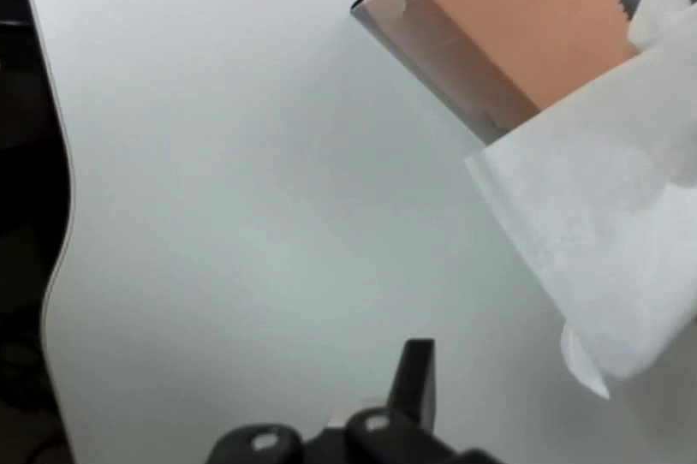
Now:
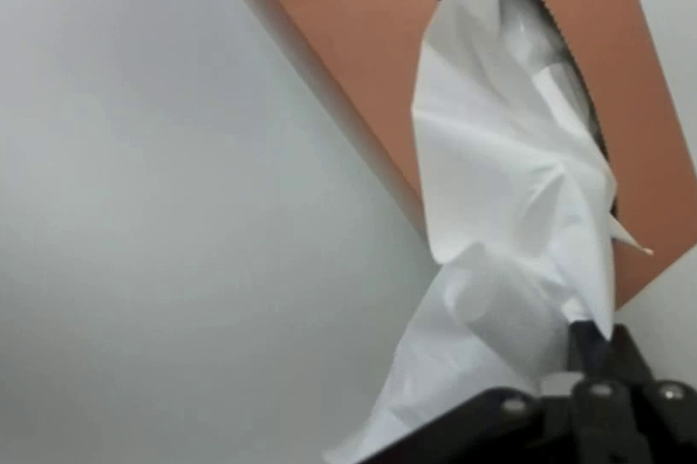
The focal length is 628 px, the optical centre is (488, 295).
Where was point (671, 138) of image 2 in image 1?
out of view
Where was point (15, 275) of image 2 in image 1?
[269, 366]
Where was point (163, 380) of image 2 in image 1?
hidden
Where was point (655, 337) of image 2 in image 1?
out of view
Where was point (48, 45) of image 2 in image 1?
[272, 159]
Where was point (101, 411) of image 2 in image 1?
out of view
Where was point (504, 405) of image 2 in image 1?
on the gripper
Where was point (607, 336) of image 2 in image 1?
on the gripper
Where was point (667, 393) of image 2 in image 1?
on the gripper
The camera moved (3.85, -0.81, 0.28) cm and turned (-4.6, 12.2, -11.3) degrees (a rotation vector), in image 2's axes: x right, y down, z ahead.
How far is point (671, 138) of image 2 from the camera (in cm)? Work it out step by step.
In image 1: out of view, so can't triangulate
Depth ≈ 28.1 cm
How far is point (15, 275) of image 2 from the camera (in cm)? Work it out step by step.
In image 1: (269, 366)
Lens distortion: small
With the camera's turn undone = (269, 366) rotated by (4.6, -12.2, 11.3) degrees = (100, 257)
Shift in x = 100 - 15 = 85 px
Pixels from centre = 100 - 488 = -388 px
Depth = (focal length × move right - pixels from centre × move ahead) / shift = (628 × 3.85 - (-388) × 0.28) / 85 = (2417.8 - (-108.64)) / 85 = 2526.44 / 85 = 29.7 cm
